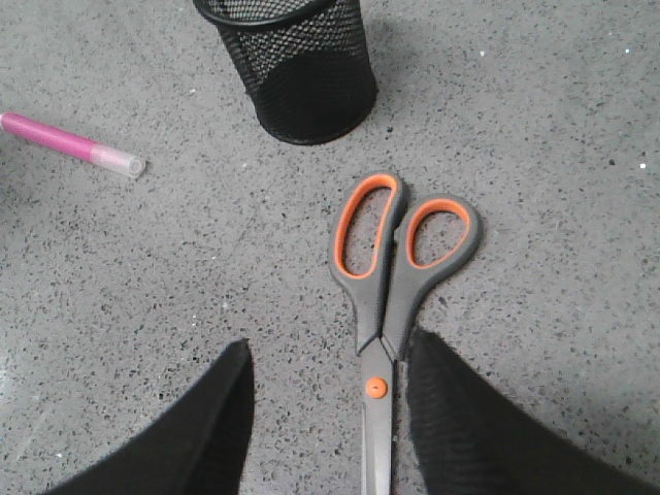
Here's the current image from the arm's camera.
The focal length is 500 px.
Is the surface at 541,316 at a shallower depth than the surface at 246,238?
Yes
Looking at this photo, is the surface at 63,88 or the surface at 590,378 farther from where the picture was taken?
surface at 63,88
What's the depth of the surface at 479,225 in this frame? [cm]
26.2
From the camera's point of view, is the surface at 261,130 more than 80 cm away?
No
Can you tell how far the surface at 212,236 is from the camera? [cm]
30.4
Please compute the straight-line distance between the surface at 261,130 and the surface at 246,238. [cm]
8.2
